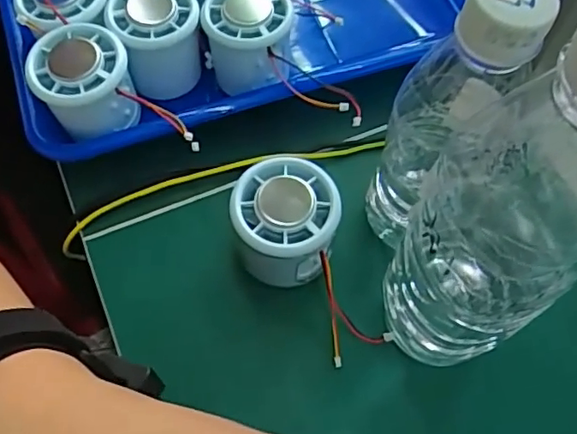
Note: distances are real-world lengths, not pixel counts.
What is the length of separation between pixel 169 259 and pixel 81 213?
2.40 inches

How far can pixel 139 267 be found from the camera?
1.177ft

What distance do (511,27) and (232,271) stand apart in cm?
22.0

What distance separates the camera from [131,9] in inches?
14.05

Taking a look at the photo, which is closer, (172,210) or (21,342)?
(21,342)

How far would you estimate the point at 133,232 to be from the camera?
1.175 ft

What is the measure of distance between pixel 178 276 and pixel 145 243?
29mm

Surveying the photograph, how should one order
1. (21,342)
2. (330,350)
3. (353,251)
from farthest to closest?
1. (353,251)
2. (330,350)
3. (21,342)

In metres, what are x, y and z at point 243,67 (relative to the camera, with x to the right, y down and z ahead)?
(-0.028, -0.095, 0.368)

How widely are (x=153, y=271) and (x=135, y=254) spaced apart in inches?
0.60

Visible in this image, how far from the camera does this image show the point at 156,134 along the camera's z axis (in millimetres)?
356

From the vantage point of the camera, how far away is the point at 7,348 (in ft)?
0.616

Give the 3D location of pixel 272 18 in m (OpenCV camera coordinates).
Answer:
(-0.009, -0.119, 0.348)

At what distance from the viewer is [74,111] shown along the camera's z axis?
32.9 centimetres

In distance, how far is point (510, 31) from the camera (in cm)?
20.0

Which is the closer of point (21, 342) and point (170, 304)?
point (21, 342)

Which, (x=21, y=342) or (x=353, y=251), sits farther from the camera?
(x=353, y=251)

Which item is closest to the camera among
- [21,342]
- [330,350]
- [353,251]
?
[21,342]

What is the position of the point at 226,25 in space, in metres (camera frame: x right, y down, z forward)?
(-0.037, -0.115, 0.350)

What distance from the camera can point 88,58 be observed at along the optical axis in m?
0.336

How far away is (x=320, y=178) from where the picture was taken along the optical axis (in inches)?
12.16

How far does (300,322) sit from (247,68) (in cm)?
16.2

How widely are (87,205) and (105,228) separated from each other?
2.1cm
